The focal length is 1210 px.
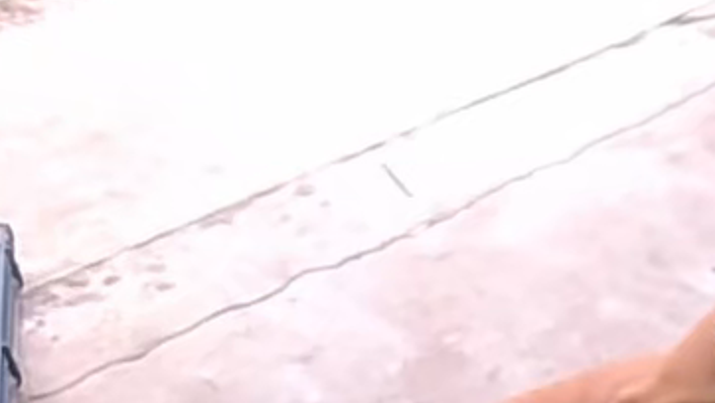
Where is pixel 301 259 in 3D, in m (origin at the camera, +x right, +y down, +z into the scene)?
(-0.081, 0.084, 1.752)

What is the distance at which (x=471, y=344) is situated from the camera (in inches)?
62.07

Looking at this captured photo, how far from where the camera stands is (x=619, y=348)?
5.078 feet

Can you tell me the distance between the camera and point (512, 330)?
158.8cm

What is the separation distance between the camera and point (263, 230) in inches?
71.41

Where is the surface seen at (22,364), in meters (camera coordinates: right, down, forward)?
(-0.449, 0.218, 1.599)

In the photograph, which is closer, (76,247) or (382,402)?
(382,402)

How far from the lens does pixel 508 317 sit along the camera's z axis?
1.618 metres

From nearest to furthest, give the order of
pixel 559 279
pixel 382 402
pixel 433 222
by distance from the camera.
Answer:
pixel 382 402 → pixel 559 279 → pixel 433 222

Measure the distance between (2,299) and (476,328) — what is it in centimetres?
65.2

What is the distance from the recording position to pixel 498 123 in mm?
1992

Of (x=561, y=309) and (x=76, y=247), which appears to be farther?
(x=76, y=247)

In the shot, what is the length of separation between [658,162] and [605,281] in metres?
0.308

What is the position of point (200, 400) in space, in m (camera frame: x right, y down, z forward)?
(-0.198, 0.251, 1.520)

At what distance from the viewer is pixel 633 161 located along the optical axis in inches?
75.56

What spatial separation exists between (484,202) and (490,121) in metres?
0.215

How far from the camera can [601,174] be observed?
1.898 metres

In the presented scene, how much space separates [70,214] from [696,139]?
1009mm

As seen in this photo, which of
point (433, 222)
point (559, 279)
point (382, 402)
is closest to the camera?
point (382, 402)

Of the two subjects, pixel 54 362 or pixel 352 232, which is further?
pixel 352 232

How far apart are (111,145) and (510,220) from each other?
69.6 centimetres

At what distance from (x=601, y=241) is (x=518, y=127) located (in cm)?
33.0

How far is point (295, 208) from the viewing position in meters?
1.846
